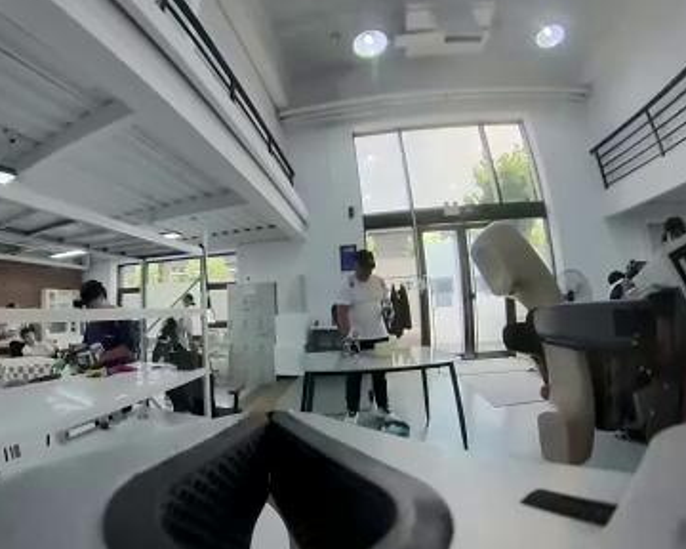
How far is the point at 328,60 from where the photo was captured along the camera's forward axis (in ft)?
15.12

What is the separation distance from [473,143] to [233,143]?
4.98 meters

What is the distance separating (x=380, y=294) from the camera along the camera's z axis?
2.68 meters

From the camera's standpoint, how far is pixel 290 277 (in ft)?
16.23

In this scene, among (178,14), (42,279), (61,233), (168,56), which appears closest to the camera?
(61,233)

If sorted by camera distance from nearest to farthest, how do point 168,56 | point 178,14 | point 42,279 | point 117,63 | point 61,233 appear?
point 117,63, point 61,233, point 168,56, point 178,14, point 42,279

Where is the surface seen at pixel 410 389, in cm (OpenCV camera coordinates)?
(89.2, 144.2, 360.2)

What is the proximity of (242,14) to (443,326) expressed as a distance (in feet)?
18.45

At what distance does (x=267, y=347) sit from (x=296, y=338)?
1.661 feet

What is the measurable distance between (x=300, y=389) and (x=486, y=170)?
510.2 centimetres

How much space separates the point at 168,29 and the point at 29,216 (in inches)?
49.85

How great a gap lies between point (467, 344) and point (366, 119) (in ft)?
14.61

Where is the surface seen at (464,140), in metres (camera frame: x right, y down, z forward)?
(2.463, -2.581, 5.435)

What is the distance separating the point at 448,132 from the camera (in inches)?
215.28

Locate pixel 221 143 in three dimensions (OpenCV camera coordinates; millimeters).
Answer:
(-896, -1031, 1971)

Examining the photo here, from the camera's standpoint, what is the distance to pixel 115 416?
57.72 inches

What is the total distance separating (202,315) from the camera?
1801 millimetres

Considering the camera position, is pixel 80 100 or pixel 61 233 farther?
pixel 80 100

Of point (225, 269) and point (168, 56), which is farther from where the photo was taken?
point (225, 269)

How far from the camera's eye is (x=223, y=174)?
7.534 ft

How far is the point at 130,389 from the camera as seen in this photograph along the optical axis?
112.6cm

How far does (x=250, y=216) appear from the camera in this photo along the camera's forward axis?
4364 mm

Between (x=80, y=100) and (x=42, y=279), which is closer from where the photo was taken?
(x=80, y=100)
